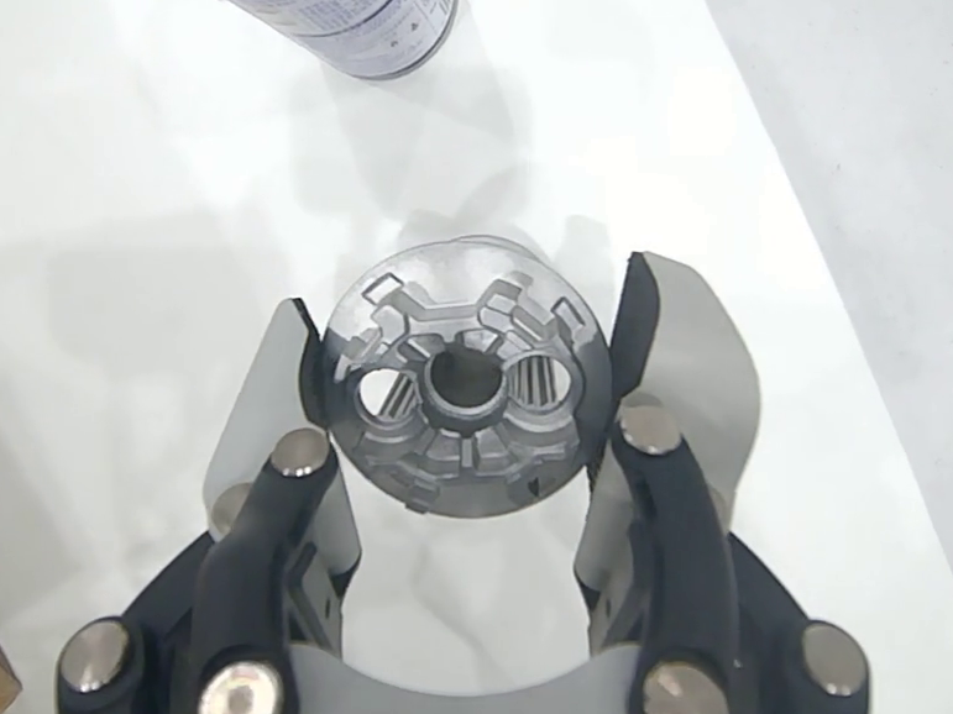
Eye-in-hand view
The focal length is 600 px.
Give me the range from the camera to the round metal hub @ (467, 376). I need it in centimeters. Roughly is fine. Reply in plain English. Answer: Approximately 10 cm.
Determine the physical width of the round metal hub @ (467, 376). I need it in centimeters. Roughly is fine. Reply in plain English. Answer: About 5 cm across.
